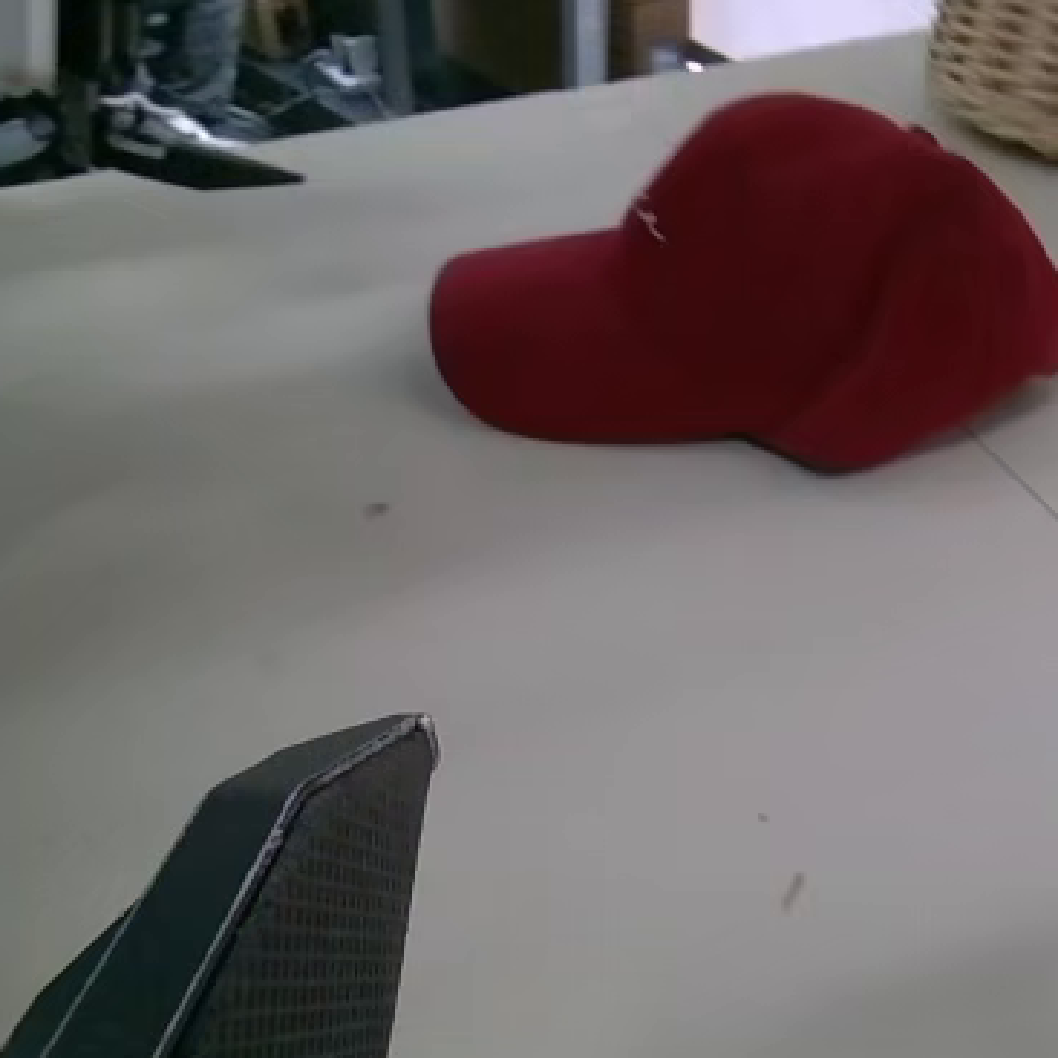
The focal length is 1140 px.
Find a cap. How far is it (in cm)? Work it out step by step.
Pixel: (823, 289)
Edge pixels: (536, 436), (989, 183)
Span in pixels = sqrt((989 - 536)^2 + (436 - 183)^2) = 519 px
Actual span ≈ 20.1 cm
Depth = focal length * actual span / span in pixels = 1140 * 20.1 / 519 = 44.2 cm
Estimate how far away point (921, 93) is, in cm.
70.8
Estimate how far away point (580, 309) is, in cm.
45.8
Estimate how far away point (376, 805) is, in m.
0.09
